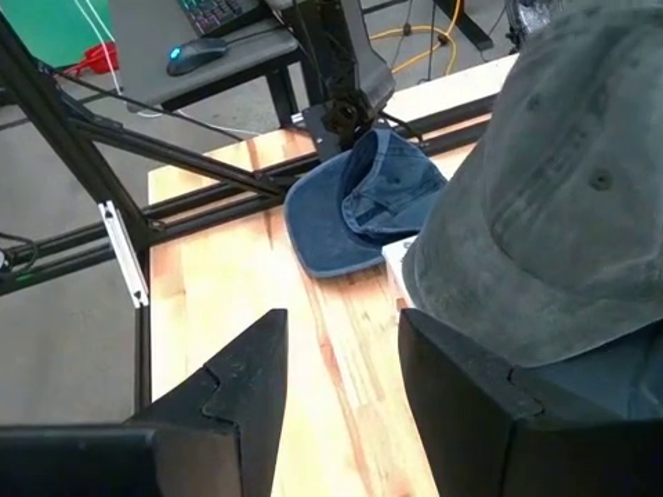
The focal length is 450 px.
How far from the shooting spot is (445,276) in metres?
0.331

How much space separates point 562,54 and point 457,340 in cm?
20.5

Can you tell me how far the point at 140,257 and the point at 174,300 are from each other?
0.365 feet

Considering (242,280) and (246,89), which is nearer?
(242,280)

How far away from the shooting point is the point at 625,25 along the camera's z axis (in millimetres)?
208

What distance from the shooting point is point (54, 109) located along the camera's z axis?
488 millimetres

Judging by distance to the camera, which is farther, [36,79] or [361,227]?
[361,227]

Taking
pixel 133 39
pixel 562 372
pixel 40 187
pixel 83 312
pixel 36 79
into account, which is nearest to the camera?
pixel 562 372

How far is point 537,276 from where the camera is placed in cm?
29.2

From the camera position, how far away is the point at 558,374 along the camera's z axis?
28.8cm

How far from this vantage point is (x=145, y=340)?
1.906 feet

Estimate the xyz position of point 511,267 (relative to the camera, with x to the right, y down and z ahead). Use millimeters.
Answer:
(118, 12, 300)

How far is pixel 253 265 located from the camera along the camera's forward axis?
24.74 inches

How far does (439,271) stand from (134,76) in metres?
0.830

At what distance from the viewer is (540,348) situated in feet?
0.992

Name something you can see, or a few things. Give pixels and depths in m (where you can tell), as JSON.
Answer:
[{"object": "green cap", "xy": [604, 180]}, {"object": "blue cap", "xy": [368, 200], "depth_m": 0.642}]

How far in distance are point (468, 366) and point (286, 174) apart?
662 mm

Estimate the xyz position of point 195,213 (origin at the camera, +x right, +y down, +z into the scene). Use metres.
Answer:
(-0.218, -0.056, 0.705)
